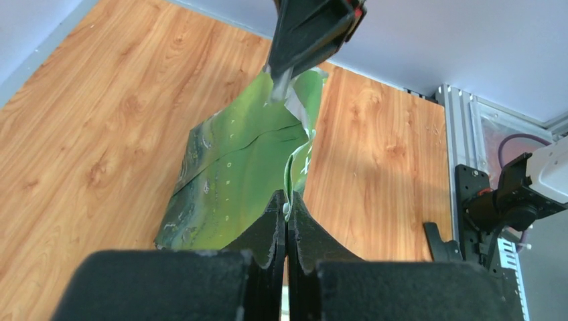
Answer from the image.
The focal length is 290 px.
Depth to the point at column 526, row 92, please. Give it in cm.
Its depth is about 64.6 cm.

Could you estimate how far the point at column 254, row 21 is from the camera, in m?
Maybe 0.606 m.

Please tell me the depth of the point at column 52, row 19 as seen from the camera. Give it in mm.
It's 466 mm away.

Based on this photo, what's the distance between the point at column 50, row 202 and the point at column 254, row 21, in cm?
That's roughly 48.4 cm.

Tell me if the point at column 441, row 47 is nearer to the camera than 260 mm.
No.

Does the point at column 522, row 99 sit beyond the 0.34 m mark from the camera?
Yes.

